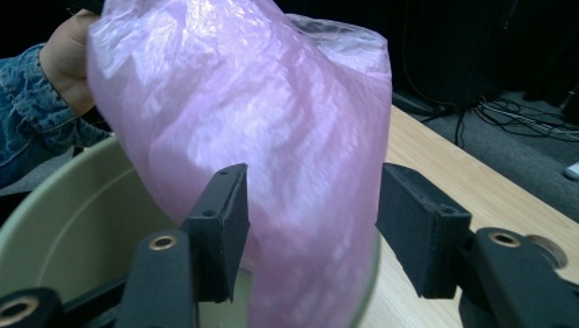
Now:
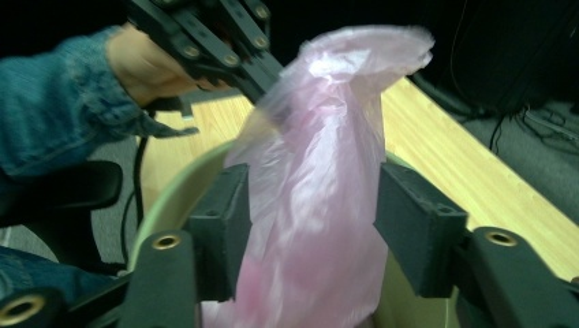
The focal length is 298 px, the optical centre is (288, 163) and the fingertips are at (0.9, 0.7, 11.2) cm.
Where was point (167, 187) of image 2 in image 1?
[43, 184]
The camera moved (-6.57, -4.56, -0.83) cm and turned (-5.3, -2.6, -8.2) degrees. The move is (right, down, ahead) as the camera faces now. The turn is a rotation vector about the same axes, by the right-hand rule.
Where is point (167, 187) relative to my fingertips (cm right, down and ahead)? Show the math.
Same point in image 1: (43, 184)
Lens distortion: small
Corrected for the turn = (43, 184) rotated by (5.3, 2.6, 8.2) degrees = (66, 123)
Parallax in x = 66 - 167 = -101 px
Pixels from centre = 66 - 288 = -222 px
Depth = (focal length * move right - pixels from centre * move ahead) / parallax = (298 * (-6.57) - (-222) * (-0.83)) / (-101) = (-1957.86 - 184.26) / (-101) = -2142.12 / (-101) = 21.2 cm
Right of the camera = (x - centre x) * depth / focal length = (167 - 288) * 21.2 / 298 = -8.6 cm
Down from the camera = (y - centre y) * depth / focal length = (187 - 163) * 21.2 / 298 = 1.7 cm
Offset = (right, down, depth) - fingertips = (-8.6, 1.7, 21.2) - (0.9, 0.7, 11.2) = (-9.5, 1.0, 10.0) cm
Between the fingers? no
